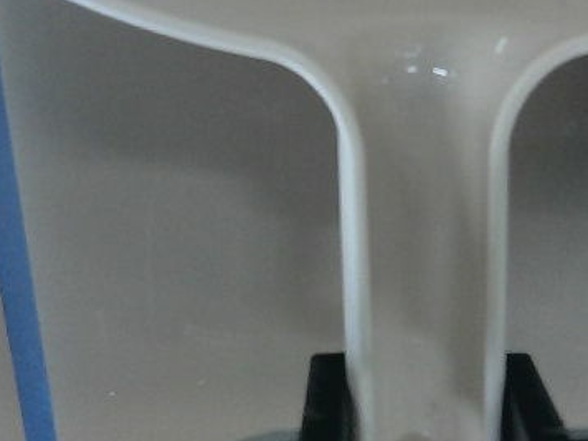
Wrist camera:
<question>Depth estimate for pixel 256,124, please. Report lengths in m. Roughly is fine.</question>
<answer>That's 0.21 m.</answer>
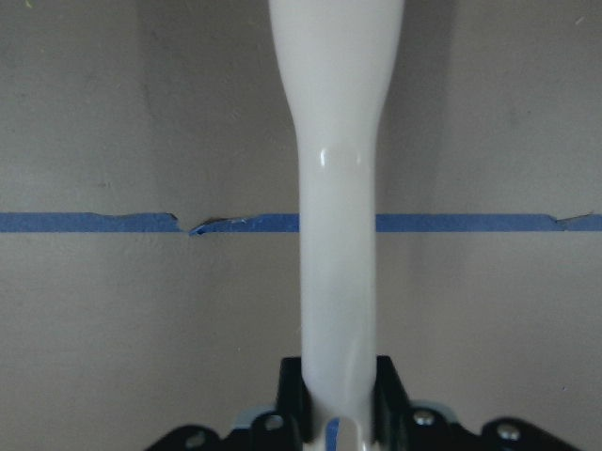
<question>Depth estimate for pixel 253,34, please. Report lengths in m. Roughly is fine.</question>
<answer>That's 0.17 m.</answer>
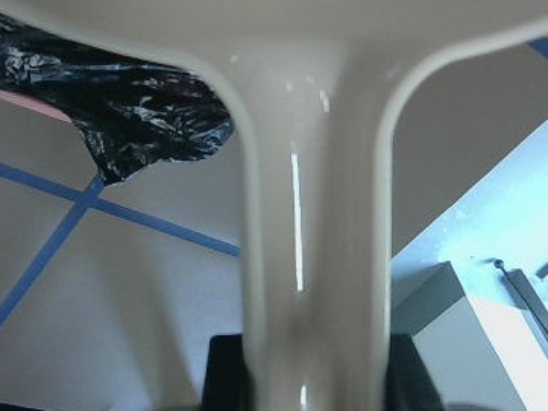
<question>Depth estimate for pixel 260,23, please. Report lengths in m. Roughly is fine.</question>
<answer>That's 0.16 m.</answer>
